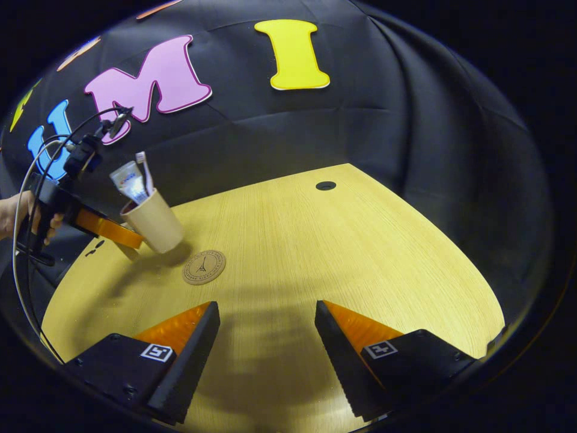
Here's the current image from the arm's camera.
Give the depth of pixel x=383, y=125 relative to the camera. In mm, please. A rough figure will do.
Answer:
507
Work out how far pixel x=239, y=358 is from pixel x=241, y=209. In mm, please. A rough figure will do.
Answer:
378
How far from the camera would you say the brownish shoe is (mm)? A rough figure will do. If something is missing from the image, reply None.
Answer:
None
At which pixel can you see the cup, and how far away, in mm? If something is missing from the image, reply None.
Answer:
x=154, y=220, 235 mm
